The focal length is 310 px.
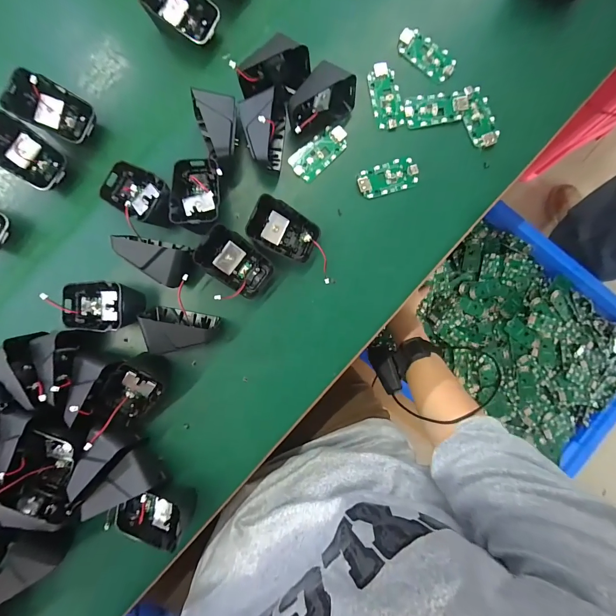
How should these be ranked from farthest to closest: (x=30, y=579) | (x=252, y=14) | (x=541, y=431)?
(x=541, y=431) > (x=252, y=14) > (x=30, y=579)

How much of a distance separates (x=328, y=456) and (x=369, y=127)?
376 mm

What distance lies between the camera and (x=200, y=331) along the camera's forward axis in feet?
0.928

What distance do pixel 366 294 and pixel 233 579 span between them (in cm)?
35.1

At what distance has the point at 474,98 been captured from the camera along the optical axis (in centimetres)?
33.0

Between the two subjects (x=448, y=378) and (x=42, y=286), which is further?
(x=448, y=378)

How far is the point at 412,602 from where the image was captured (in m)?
0.177

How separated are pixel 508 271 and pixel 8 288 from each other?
0.772 m

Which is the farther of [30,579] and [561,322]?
[561,322]

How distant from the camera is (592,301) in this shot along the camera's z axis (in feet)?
1.960

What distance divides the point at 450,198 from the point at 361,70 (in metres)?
0.164

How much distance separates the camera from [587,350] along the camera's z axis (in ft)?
1.918

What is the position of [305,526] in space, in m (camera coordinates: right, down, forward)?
(-0.002, 0.225, 0.320)

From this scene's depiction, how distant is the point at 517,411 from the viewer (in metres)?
0.568

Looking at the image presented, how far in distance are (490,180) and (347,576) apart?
38.2 centimetres

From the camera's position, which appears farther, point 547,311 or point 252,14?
point 547,311

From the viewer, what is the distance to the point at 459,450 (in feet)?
1.156

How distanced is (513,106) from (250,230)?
1.023 feet

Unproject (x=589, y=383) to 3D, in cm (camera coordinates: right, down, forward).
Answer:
(52.4, 14.0, 57.8)

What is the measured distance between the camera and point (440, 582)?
0.185m

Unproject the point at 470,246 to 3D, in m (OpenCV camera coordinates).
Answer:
(0.324, -0.122, 0.619)

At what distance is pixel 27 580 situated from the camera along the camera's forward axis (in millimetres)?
277

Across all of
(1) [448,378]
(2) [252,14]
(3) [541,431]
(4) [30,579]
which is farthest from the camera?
(3) [541,431]
